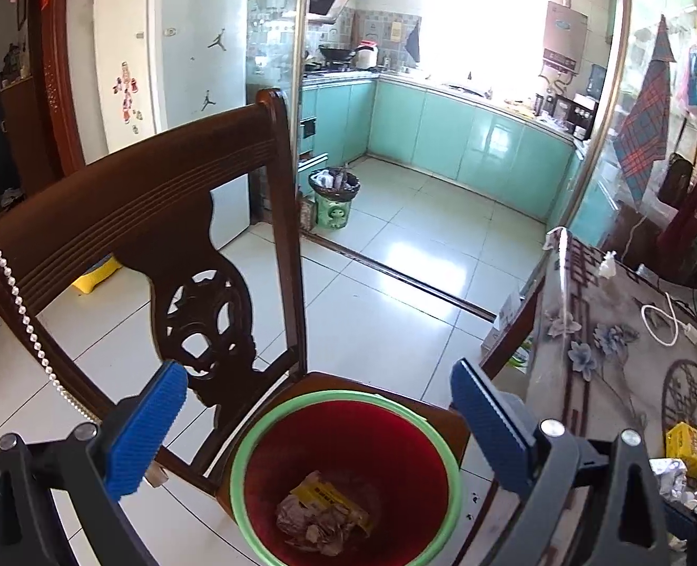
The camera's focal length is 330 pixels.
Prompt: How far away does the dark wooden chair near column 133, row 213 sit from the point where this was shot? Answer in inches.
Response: 10.0 inches

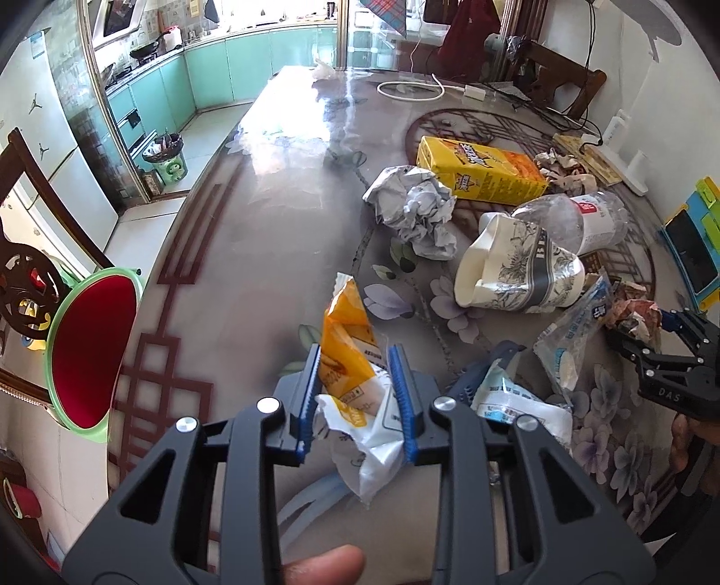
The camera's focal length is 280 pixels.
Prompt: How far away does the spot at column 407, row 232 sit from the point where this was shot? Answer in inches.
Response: 7.6 inches

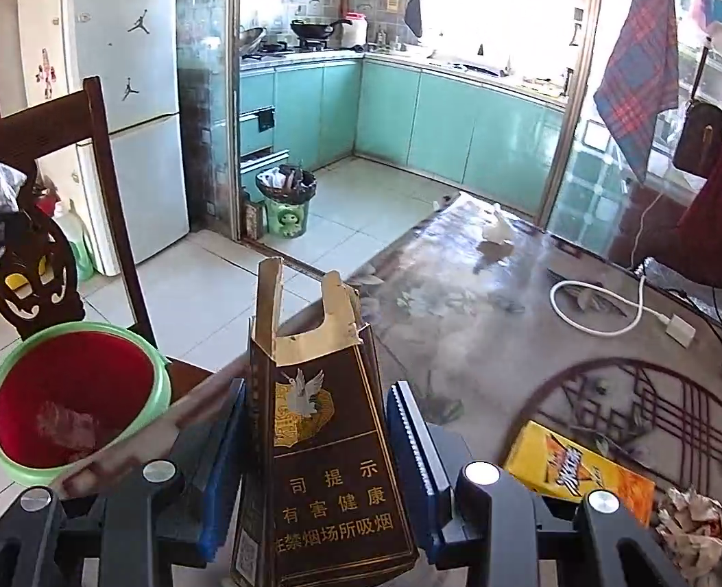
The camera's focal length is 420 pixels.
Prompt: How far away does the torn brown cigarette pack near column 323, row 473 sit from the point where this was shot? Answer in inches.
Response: 3.8 inches

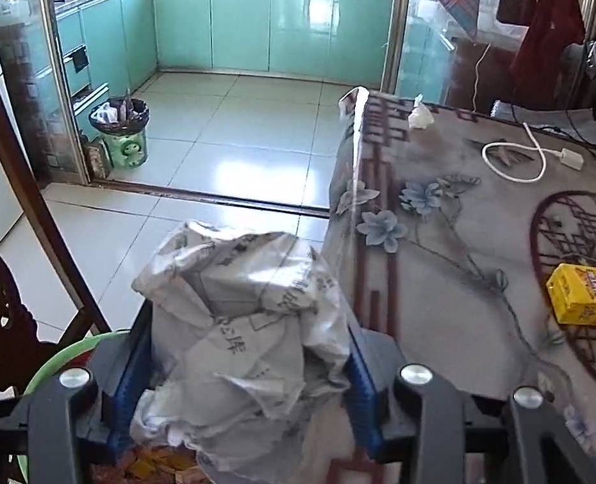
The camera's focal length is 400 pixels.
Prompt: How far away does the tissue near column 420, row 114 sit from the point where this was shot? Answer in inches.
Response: 24.0 inches

